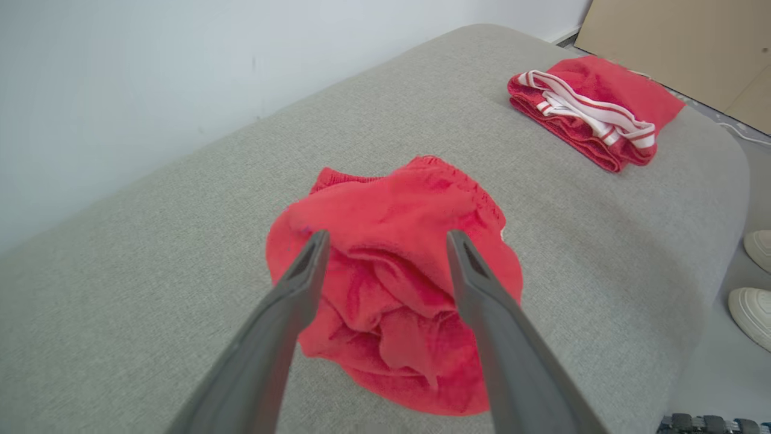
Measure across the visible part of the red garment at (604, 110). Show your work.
Actual span ≈ 12.9 cm
Edge pixels: (539, 71), (655, 140)
Span in the image = sqrt((655 - 539)^2 + (140 - 71)^2) = 135 px
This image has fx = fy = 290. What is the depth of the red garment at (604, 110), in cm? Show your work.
Distance from the camera = focal length * actual span / span in the image = 290 * 12.9 / 135 = 27.7 cm
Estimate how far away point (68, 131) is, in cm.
34.0
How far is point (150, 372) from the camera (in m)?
0.178
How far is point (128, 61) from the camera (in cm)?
34.1
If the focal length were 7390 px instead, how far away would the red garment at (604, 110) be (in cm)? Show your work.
Distance from the camera = focal length * actual span / span in the image = 7390 * 12.9 / 135 = 706.2 cm
